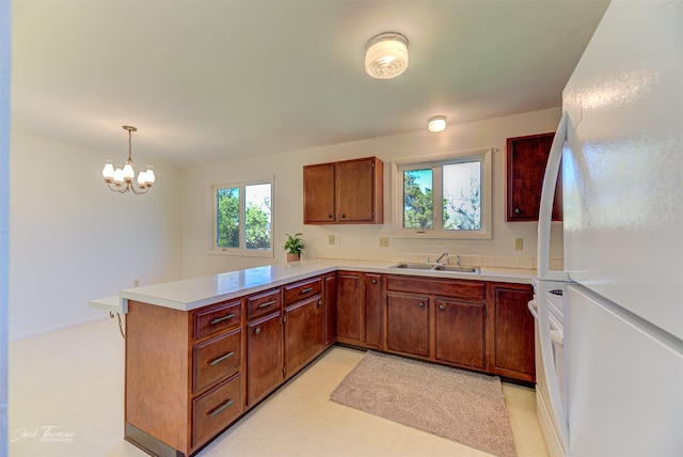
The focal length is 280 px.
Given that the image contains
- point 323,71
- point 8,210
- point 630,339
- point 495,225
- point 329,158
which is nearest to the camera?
point 8,210

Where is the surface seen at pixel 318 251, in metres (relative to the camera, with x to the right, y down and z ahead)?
(-0.31, 0.31, 3.70)

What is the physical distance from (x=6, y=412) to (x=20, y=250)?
4.16 m

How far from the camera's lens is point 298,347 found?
228 centimetres

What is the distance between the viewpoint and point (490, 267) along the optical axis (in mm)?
2730

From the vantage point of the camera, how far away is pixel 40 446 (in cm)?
159

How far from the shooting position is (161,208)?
15.0 ft

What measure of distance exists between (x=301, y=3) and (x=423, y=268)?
7.90 ft

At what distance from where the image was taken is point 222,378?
162cm

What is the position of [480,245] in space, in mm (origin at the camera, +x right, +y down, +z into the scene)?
(1419, 169, 2818)

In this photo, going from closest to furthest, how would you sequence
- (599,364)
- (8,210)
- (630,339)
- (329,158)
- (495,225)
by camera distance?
(8,210), (630,339), (599,364), (495,225), (329,158)

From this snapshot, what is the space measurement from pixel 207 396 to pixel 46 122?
3.24 m

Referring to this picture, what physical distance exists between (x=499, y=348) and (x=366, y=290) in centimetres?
120

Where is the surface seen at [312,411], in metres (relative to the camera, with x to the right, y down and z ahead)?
(-0.20, 1.26, 1.90)

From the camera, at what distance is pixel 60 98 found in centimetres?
230

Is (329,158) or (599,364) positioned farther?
(329,158)

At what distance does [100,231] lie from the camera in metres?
3.80

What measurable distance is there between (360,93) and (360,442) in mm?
2445

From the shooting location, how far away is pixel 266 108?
254 centimetres

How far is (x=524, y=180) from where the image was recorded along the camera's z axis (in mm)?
2406

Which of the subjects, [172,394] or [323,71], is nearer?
[172,394]

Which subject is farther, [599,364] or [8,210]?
[599,364]

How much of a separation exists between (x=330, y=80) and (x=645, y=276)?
6.85 feet
